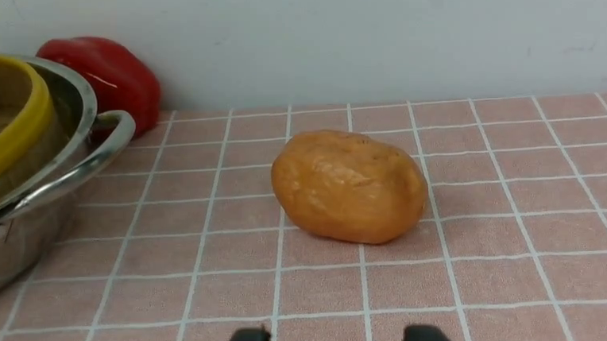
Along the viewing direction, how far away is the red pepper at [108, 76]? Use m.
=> 0.523
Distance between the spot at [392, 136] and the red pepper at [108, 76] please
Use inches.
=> 8.3
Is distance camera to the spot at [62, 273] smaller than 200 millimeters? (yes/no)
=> No
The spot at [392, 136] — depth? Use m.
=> 0.525
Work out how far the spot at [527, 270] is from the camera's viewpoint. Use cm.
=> 38.0
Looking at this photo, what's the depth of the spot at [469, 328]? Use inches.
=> 13.7
